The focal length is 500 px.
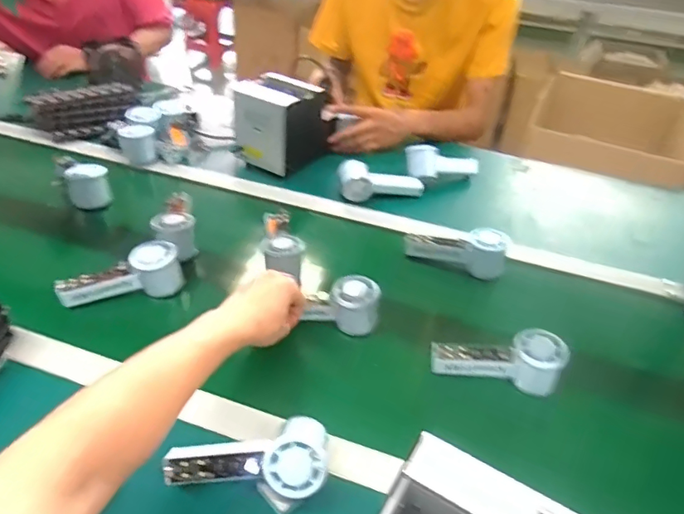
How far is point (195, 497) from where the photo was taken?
1.579 feet

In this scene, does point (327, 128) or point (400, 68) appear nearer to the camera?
point (327, 128)

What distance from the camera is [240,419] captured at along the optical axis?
53.6cm

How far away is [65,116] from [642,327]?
3.865 feet

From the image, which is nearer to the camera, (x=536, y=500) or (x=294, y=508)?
(x=536, y=500)

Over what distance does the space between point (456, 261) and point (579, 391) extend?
15.18 inches

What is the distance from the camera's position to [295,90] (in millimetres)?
986

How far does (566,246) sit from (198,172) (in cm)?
71.0

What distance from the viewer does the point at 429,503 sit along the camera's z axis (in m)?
0.358

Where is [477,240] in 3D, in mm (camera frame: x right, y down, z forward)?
(203, -24, 754)

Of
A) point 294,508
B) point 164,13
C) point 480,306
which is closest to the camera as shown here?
point 294,508

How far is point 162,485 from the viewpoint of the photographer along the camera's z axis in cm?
47.9

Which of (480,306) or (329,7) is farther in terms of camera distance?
(329,7)

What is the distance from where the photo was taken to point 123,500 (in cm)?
46.3

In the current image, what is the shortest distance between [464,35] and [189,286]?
0.865 meters

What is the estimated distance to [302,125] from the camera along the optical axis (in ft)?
3.117

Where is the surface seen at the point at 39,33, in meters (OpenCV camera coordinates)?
(-0.838, -0.619, 1.388)

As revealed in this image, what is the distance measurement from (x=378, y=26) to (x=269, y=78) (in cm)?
40.3

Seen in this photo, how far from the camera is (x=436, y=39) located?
3.885 ft

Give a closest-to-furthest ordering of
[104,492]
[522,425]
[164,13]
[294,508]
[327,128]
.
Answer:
[104,492] → [294,508] → [522,425] → [327,128] → [164,13]

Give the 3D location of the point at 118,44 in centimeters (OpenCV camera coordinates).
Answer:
(-54.7, -52.0, 122.5)

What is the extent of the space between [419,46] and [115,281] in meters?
0.908

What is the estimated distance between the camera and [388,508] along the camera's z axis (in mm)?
339
